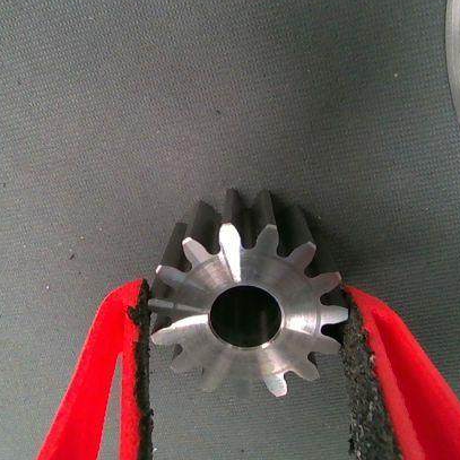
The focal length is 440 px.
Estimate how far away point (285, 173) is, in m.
0.11
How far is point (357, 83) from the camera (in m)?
0.10
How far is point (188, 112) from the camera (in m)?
0.10
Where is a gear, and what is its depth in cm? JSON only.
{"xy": [241, 307], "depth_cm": 9.2}
